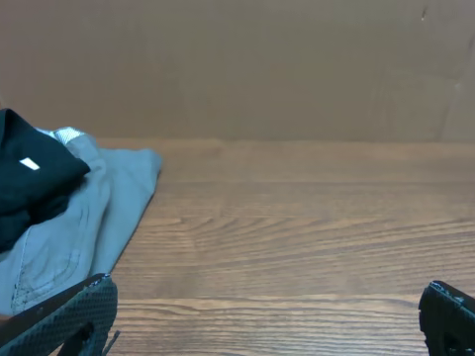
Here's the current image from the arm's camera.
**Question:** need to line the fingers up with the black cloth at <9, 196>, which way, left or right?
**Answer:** left

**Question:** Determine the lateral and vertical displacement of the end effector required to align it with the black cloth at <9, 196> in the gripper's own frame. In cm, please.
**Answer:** left: 23.2, then down: 6.5

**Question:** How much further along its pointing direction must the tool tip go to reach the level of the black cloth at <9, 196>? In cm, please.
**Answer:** 17.5

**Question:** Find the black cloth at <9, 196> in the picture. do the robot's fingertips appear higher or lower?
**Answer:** lower

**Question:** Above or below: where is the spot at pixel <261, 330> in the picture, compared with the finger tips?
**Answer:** below

